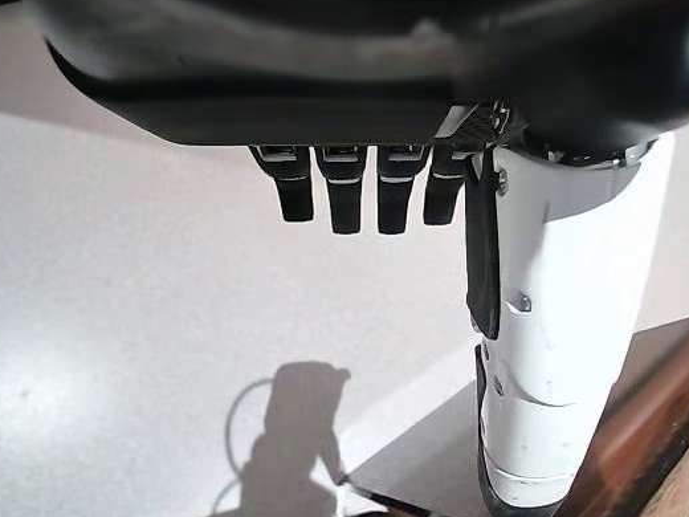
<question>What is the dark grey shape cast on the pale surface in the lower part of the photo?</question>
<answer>It is a shadow.</answer>
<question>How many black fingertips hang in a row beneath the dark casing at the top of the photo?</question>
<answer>There are four black fingertips in the row.</answer>
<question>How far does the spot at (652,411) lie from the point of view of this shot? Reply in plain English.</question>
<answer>0.252 meters or so.</answer>
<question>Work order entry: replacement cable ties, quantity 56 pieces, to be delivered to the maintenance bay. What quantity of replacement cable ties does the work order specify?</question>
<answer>56 pieces</answer>
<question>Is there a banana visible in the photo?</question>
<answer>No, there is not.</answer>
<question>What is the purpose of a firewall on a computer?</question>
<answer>A firewall monitors network traffic and blocks connections that are not permitted.</answer>
